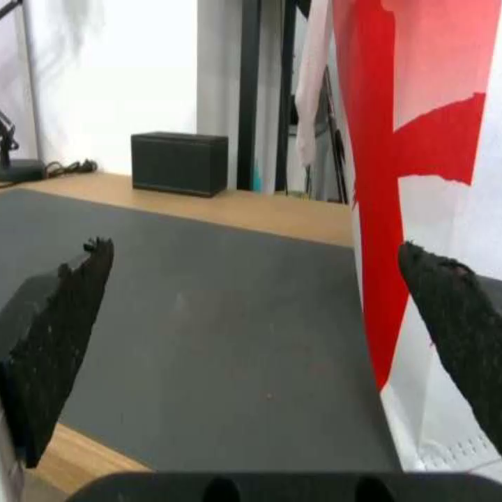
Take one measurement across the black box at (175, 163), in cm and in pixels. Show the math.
True size ≈ 22.5 cm
Edges: (131, 161), (227, 167)
Size in pixels = √((227 − 131)² + (167 − 161)²) = 96 px
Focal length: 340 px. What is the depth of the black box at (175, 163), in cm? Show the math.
Distance = focal length × true size ÷ size in pixels = 340 × 22.5 ÷ 96 = 79.7 cm
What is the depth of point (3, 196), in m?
0.706
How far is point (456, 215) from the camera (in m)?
0.170
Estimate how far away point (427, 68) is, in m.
0.174
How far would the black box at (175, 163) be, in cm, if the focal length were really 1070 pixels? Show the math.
Distance = focal length × true size ÷ size in pixels = 1070 × 22.5 ÷ 96 = 250.8 cm
